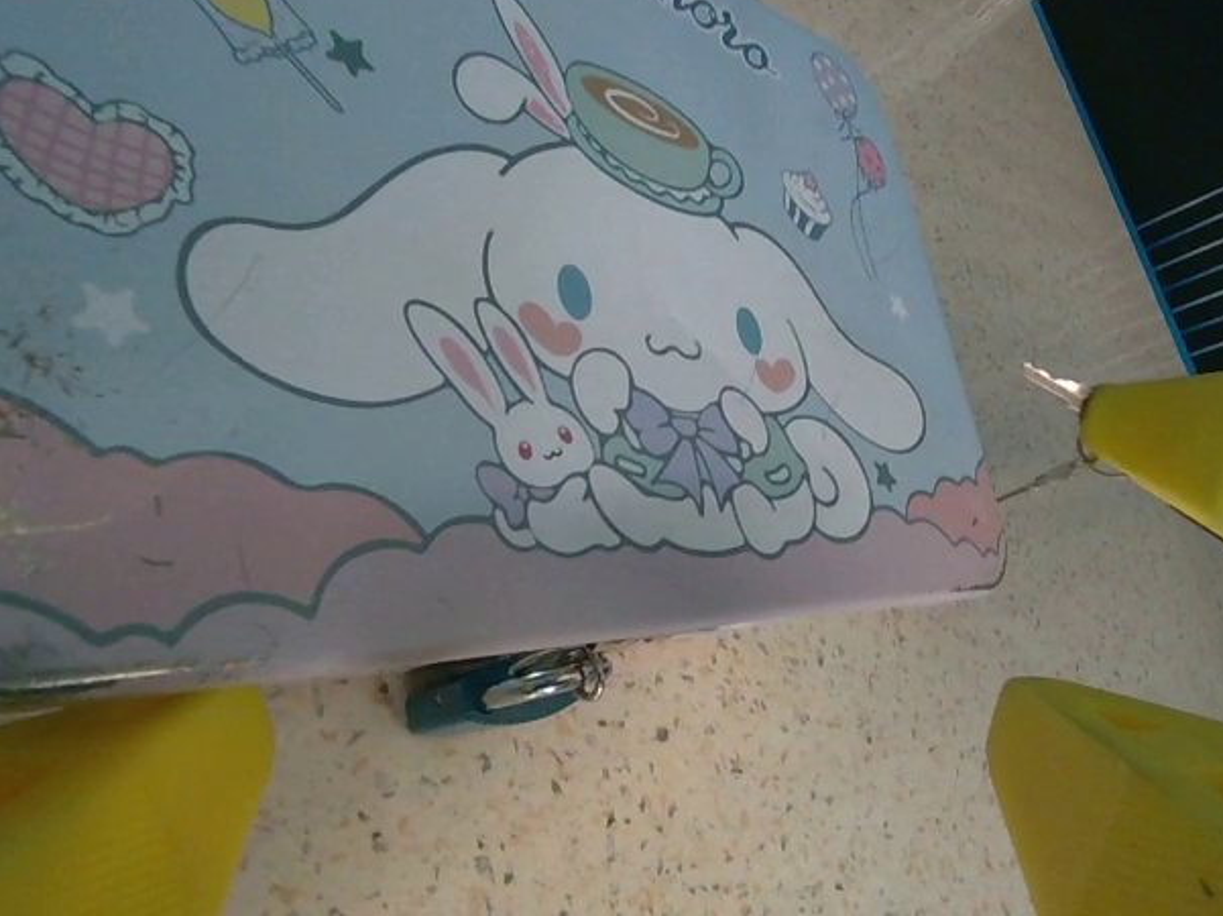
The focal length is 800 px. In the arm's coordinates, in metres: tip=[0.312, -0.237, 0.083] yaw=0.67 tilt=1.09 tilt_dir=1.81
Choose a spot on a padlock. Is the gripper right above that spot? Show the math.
Padlock: pixel (499, 684)
Spot straight below the gripper: (381, 752)
Error right in the image ≈ 0.011 m
Error up in the image ≈ 0.011 m
Image right, in the arm's axes = (cos(yaw), sin(yaw)) = (cos(0.67), sin(0.67)) = (0.784, 0.621)
Image up, in the arm's axes = (-sin(yaw), cos(yaw)) = (-0.621, 0.784)
Move = error right × image right + error up × image up = 0.011 × (0.784, 0.621) + 0.011 × (-0.621, 0.784) = (0.002, 0.015) m
Goal = tip + move = (0.312, -0.237) + (0.002, 0.015) = (0.314, -0.222) m
Length of the move = √(0.002² + 0.015²) = 0.015 m
Lined up (within 0.02 m)? 0.015 < 0.02, so yes
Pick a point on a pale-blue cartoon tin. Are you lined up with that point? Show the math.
Pale-blue cartoon tin: pixel (477, 267)
Spot straight below the gripper: (381, 752)
Error right in the image ≈ -0.026 m, ignoring height (the point only appears right of the landing spot because of the viewpoint)
Error up in the image ≈ 0.050 m
Image right, in the arm's axes = (cos(yaw), sin(yaw)) = (cos(0.67), sin(0.67)) = (0.784, 0.621)
Image up, in the arm's axes = (-sin(yaw), cos(yaw)) = (-0.621, 0.784)
Move = error right × image right + error up × image up = -0.026 × (0.784, 0.621) + 0.050 × (-0.621, 0.784) = (-0.051, 0.023) m
Goal = tip + move = (0.312, -0.237) + (-0.051, 0.023) = (0.261, -0.214) m
Length of the move = √((-0.051)² + 0.023²) = 0.056 m
Lined up (within 0.02 m)? 0.056 ≥ 0.02, so no
